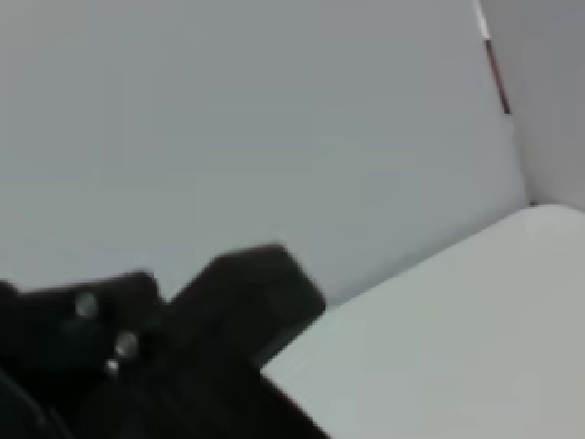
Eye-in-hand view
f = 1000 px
Which object, the point at (491, 159) or the point at (507, 370), has more distance to the camera? Answer: Measured from the camera, the farther of the point at (491, 159) and the point at (507, 370) is the point at (491, 159).
Estimate the camera's range to the point at (362, 60). (in metres) Answer: Seen from the camera, the point at (362, 60) lies at a depth of 0.693m.
dist the point at (507, 370) to the point at (491, 159) in metres? Answer: The straight-line distance between the point at (507, 370) and the point at (491, 159) is 0.217m.
Estimate the distance between the camera and the point at (194, 144). (in metres) Answer: Measured from the camera, the point at (194, 144) is 0.661m away.
